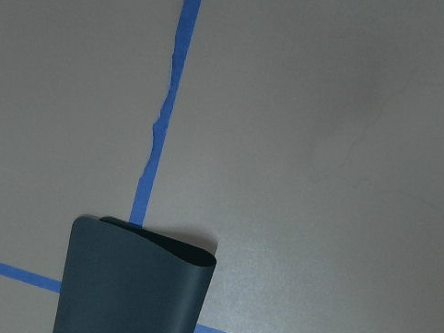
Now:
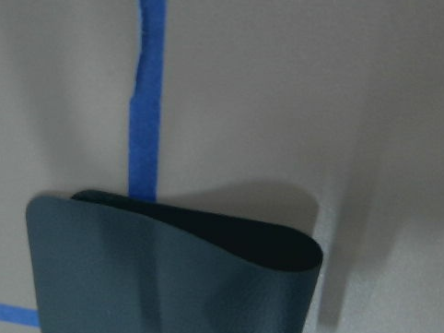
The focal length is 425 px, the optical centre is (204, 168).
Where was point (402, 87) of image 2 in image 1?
[297, 135]
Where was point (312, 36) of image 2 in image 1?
[254, 106]
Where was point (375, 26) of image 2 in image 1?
[284, 105]
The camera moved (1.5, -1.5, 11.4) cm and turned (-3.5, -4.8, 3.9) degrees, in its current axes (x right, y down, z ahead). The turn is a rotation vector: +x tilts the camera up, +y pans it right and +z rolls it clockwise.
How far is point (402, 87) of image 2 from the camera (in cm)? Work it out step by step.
Same point in image 1: (297, 135)
Lens distortion: small
Corrected for the turn = (297, 135) rotated by (3.5, 4.8, -3.9) degrees = (332, 100)
Shift in x = 332 - 402 = -70 px
Pixels from centre = 332 - 204 = 128 px
Depth = (focal length * move right - pixels from centre * move ahead) / shift = (425 * 1.5 - 128 * 11.4) / (-70) = (637.5 - 1459.2) / (-70) = -821.7 / (-70) = 11.7 cm
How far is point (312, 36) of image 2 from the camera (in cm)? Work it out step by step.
Same point in image 1: (254, 106)
Lens distortion: small
Corrected for the turn = (254, 106) rotated by (3.5, 4.8, -3.9) degrees = (286, 74)
Shift in y = 74 - 36 = 38 px
Pixels from centre = 74 - 168 = -94 px
Depth = (focal length * move down - pixels from centre * move ahead) / shift = (425 * (-1.5) - (-94) * 11.4) / 38 = (-637.5 - (-1071.6)) / 38 = 434.1 / 38 = 11.4 cm
